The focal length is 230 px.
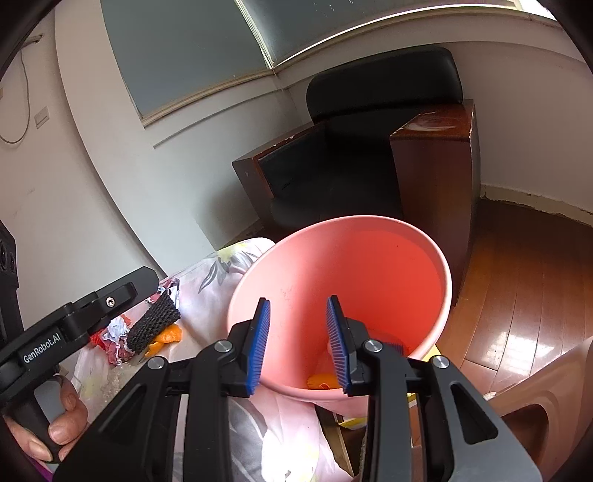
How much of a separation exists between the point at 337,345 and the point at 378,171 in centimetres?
79.8

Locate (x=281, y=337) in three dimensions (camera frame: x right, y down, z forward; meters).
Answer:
(-0.021, 0.125, 0.286)

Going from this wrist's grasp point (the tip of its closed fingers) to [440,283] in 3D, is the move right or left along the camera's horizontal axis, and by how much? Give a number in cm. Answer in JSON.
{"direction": "right", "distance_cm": 12.4}

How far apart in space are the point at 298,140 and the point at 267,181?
0.246m

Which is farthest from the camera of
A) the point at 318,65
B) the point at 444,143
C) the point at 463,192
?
the point at 318,65

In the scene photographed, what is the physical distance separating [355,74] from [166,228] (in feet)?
3.723

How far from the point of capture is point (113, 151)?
670 millimetres

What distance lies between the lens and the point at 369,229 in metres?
0.279

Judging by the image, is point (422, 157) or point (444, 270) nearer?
point (444, 270)

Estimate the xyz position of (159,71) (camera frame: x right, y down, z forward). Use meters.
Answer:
(-0.763, -0.954, 0.809)

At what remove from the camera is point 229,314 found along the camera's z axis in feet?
0.723

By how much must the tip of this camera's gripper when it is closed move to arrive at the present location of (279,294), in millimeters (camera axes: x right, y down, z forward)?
(-26, 32, 177)

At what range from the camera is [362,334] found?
0.289 feet

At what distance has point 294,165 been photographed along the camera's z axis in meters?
0.945

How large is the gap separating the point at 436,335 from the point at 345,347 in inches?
3.66

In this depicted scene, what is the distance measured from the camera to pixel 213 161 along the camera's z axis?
1.212m

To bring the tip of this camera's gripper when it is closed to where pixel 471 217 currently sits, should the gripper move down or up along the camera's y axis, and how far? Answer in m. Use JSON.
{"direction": "up", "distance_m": 0.096}

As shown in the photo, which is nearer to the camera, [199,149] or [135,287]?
[135,287]

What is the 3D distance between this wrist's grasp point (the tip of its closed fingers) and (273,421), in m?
0.137

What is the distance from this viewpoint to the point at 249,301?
25.8cm

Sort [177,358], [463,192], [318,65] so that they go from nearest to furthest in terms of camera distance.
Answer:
1. [177,358]
2. [463,192]
3. [318,65]

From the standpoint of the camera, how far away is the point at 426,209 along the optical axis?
1.533 ft

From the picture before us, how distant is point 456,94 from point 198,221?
1.435m

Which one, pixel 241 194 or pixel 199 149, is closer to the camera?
pixel 199 149

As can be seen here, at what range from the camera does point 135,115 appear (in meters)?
0.683

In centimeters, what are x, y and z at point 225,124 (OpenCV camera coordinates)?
(-43.0, -71.7, 118.7)

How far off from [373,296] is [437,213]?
11.32 inches
